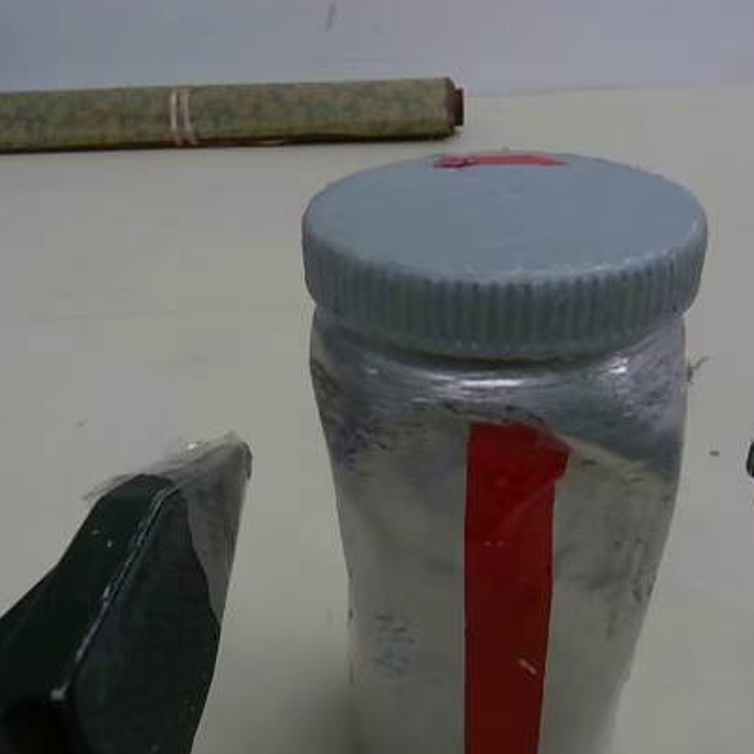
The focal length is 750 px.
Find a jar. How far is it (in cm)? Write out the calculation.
Location: (499, 580)
Edge pixels: (337, 497), (674, 497)
Size in the image = 674 - 337 = 337 px
Actual size: about 4.3 cm
Depth = focal length * actual size / size in the image = 750 * 4.3 / 337 = 9.6 cm
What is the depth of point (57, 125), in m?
0.537
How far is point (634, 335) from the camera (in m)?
0.076
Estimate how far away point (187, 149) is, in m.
0.532
